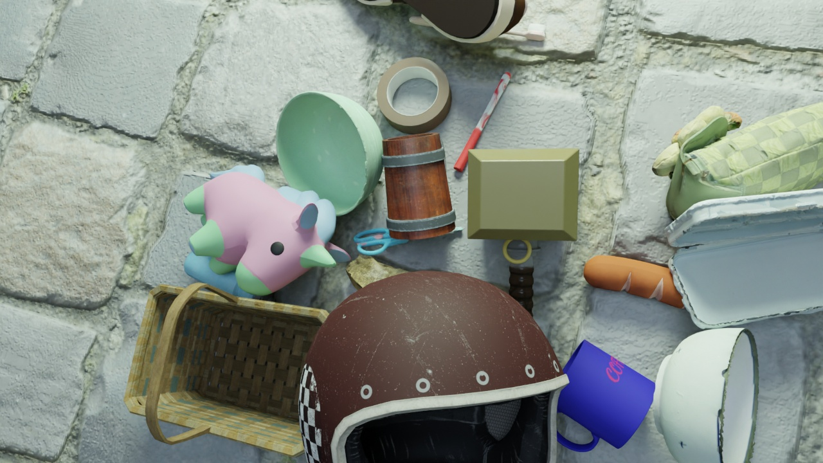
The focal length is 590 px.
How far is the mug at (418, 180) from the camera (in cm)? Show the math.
Opposite edges: (412, 134), (422, 239)
Physical size parallel to the image plane ≈ 12.4 cm
Size in pixels = sqrt((422 - 412)^2 + (239 - 134)^2) = 105 px
Distance from the camera = focal length * physical size / size in pixels = 590 * 12.4 / 105 = 69.7 cm
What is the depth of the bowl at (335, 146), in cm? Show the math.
Opposite edges: (337, 94), (337, 215)
Physical size parallel to the image plane ≈ 14.9 cm
Size in pixels = 215 - 94 = 121 px
Distance from the camera = focal length * physical size / size in pixels = 590 * 14.9 / 121 = 72.7 cm
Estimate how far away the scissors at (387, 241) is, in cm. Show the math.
Opposite edges: (359, 252), (461, 227)
Physical size parallel to the image plane ≈ 13.0 cm
Size in pixels = sqrt((461 - 359)^2 + (252 - 227)^2) = 105 px
Distance from the camera = focal length * physical size / size in pixels = 590 * 13.0 / 105 = 73.0 cm
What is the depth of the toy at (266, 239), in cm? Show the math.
Opposite edges: (186, 259), (349, 259)
Physical size parallel to the image plane ≈ 19.8 cm
Size in pixels = 349 - 186 = 163 px
Distance from the camera = focal length * physical size / size in pixels = 590 * 19.8 / 163 = 71.7 cm
